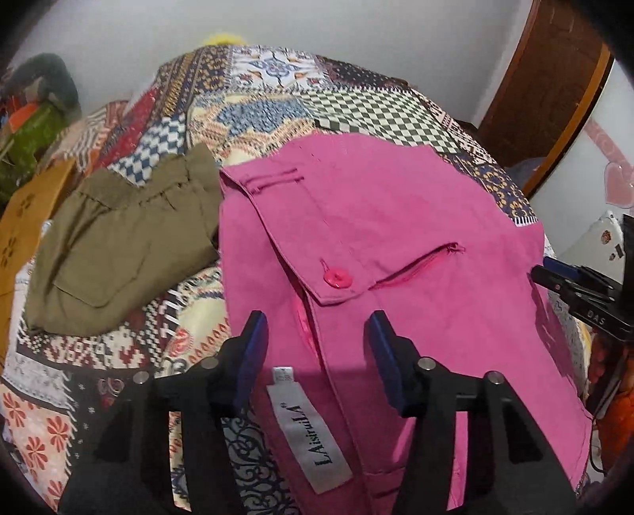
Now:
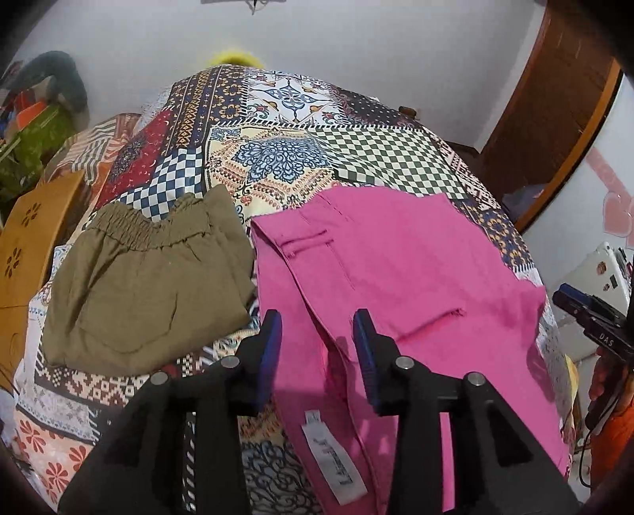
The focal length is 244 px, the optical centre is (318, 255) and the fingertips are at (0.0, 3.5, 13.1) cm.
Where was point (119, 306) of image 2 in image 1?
[94, 262]
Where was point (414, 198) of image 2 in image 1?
[401, 146]
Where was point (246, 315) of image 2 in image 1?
[212, 248]
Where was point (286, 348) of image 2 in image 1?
[252, 294]
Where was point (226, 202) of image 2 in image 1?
[206, 158]
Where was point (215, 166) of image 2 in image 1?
[197, 128]
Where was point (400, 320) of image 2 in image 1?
[386, 259]
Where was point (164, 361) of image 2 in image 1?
[131, 307]
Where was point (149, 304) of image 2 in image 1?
[122, 255]
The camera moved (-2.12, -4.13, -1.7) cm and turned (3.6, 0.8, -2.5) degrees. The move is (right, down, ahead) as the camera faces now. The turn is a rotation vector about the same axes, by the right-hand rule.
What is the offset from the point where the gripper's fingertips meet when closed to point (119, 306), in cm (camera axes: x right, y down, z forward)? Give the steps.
In image 1: (94, 262)
Lens distortion: too large to triangulate
Estimated depth ≈ 16.8 cm
Right of the camera ≈ -18.6 cm
Down from the camera ≈ 4.8 cm
Offset = (right, down, depth) − fingertips = (-18.6, 4.8, 16.8) − (0.0, 3.5, 13.1) = (-18.6, 1.3, 3.7) cm
Is that point where the fingertips would close? no
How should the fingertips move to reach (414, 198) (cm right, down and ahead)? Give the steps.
In image 1: (401, 146)
Lens distortion: too large to triangulate
Estimated depth ≈ 31.7 cm
Right of the camera ≈ 13.5 cm
Down from the camera ≈ -7.9 cm
Offset = (right, down, depth) − fingertips = (13.5, -7.9, 31.7) − (0.0, 3.5, 13.1) = (13.5, -11.4, 18.6) cm
Is that point where the fingertips would close? no
